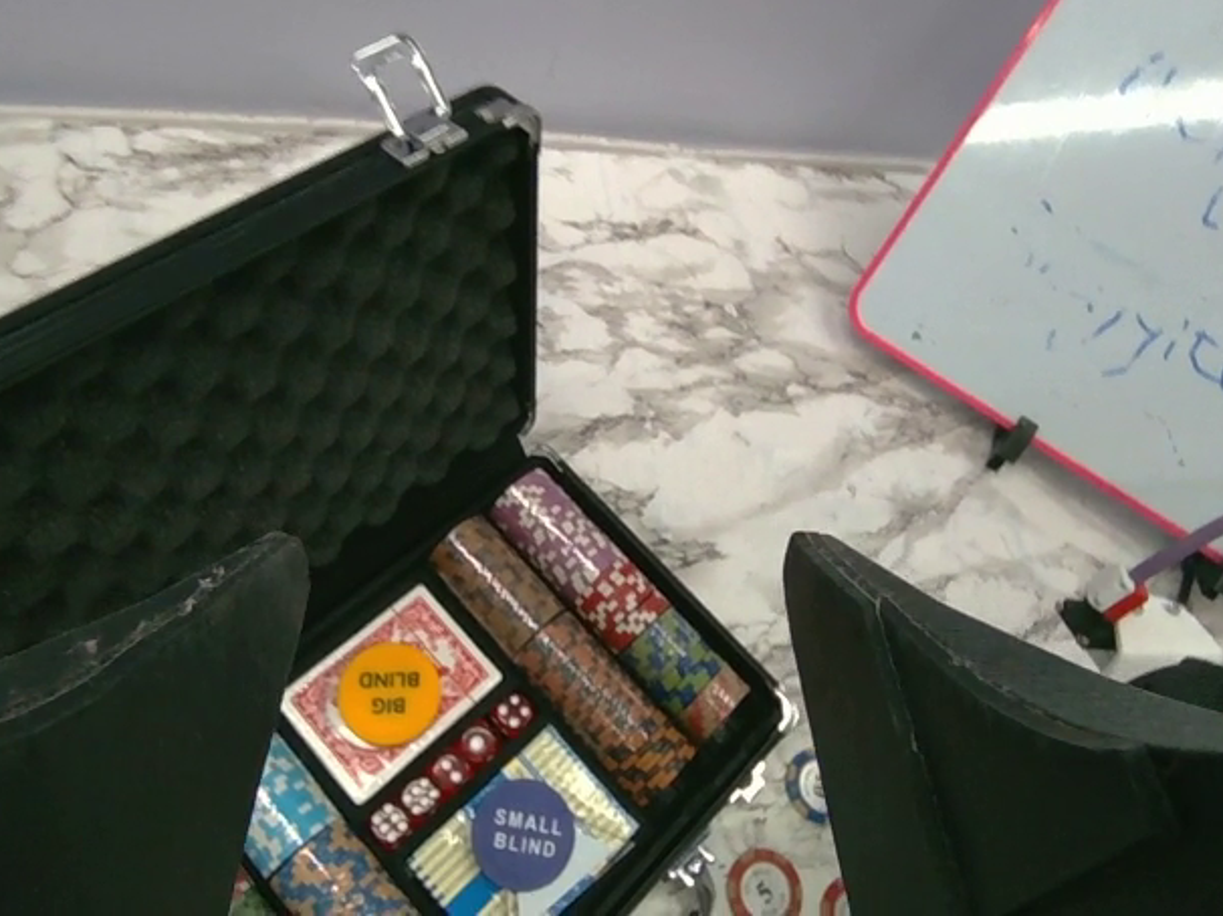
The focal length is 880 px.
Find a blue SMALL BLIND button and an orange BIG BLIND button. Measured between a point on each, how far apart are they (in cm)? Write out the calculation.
Blue SMALL BLIND button: pixel (521, 832), depth ~ 39.6 cm
Orange BIG BLIND button: pixel (394, 678), depth ~ 42.1 cm
Difference across the image ~ 8.9 cm
Depth difference = 42.1 - 39.6 = 2.5 cm
Straight-line distance = sqrt(difference across the image**2 + depth difference**2) = sqrt(8.9**2 + 2.5**2) = 9.2 cm
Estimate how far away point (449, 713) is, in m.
0.427
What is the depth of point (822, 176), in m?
0.701
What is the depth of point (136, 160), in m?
0.573
